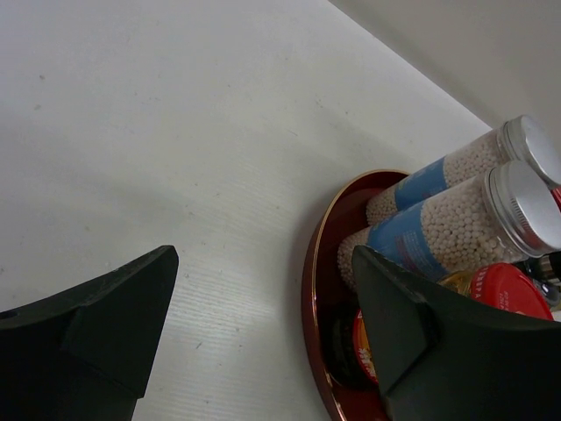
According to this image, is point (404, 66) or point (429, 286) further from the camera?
point (404, 66)

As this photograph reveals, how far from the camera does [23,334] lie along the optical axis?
6.1 centimetres

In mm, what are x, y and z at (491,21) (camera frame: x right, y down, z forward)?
(325, -290, 506)

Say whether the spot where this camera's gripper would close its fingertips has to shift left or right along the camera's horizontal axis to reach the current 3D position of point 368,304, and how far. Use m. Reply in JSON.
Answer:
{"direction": "right", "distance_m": 0.039}

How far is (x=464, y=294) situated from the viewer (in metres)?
0.17

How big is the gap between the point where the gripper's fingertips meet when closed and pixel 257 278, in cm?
11.1

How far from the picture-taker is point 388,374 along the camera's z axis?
0.338 ft

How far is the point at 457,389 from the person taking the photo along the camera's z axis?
0.217 feet

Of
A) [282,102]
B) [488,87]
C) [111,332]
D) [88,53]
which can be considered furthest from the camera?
[488,87]

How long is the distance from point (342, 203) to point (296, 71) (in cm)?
16.4

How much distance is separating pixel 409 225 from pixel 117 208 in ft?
0.65

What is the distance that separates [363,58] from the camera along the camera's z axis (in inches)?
18.58

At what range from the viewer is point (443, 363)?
0.225ft

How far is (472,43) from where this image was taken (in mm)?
539

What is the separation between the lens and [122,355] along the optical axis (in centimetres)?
9.9

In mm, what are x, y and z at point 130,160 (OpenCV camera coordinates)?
(-100, -38, 237)

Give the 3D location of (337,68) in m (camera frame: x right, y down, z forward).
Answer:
(0.079, -0.183, 0.426)

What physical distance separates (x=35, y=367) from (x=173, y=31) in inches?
12.24

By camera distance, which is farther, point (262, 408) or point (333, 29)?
point (333, 29)

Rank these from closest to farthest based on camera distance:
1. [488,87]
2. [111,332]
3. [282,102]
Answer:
[111,332], [282,102], [488,87]

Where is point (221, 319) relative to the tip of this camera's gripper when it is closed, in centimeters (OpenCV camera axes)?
(-3.1, 5.4, 8.0)

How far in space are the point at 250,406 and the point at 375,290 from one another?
150 millimetres

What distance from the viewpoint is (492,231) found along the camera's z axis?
0.19 m

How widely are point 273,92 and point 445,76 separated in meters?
0.41

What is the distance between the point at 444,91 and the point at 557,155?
1.264ft

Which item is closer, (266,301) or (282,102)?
(266,301)

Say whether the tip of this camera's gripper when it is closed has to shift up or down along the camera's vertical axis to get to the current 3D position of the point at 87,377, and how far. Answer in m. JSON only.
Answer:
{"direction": "down", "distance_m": 0.022}
